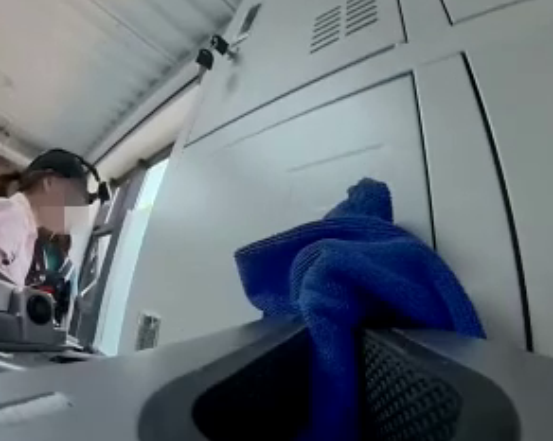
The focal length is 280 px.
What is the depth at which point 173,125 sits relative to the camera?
2.346 metres

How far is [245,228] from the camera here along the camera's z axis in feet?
0.637

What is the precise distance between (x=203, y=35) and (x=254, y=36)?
1.830 metres

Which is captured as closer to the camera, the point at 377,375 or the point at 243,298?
the point at 377,375

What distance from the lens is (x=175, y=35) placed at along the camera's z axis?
1.774m

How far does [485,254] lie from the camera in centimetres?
9.0

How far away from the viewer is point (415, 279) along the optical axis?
97 mm

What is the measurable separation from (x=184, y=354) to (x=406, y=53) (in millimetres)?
187

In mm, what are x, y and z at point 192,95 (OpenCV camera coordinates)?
(-639, -881, 1961)

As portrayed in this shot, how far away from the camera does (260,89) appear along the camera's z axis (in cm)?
25.4

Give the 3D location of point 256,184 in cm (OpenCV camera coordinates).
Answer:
(-1.4, -2.5, 20.2)

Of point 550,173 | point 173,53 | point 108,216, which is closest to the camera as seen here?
point 550,173

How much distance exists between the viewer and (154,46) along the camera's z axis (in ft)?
6.193

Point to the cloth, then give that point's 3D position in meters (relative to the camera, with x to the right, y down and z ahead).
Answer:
[351, 279], at (0.025, 0.021, 0.098)

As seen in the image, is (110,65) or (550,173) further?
(110,65)

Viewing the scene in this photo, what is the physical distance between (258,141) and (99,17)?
2.374 metres

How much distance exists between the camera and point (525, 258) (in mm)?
79

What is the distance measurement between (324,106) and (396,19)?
87 mm
